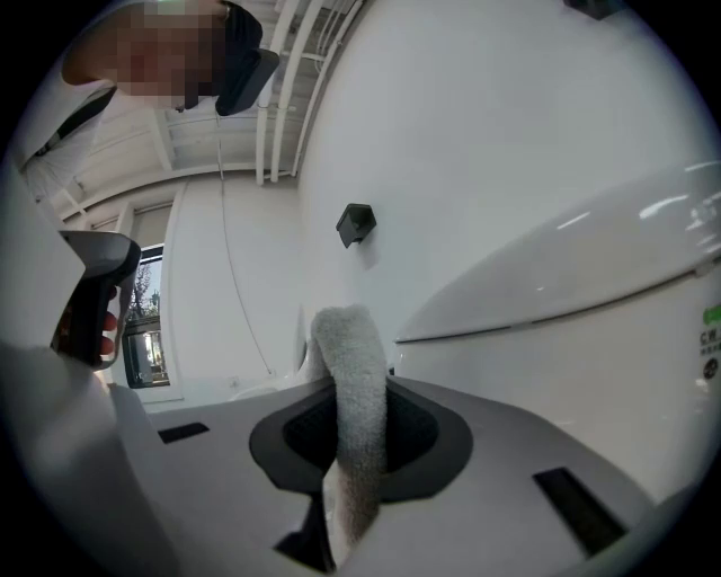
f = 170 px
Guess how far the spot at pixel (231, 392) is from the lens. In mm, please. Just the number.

1250

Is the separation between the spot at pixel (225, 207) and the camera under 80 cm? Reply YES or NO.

NO

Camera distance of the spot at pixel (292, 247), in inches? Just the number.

80.4

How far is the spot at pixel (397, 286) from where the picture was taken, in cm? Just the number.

71.0

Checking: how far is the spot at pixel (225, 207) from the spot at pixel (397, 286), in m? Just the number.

2.499

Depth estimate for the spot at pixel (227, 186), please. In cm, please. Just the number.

188.2

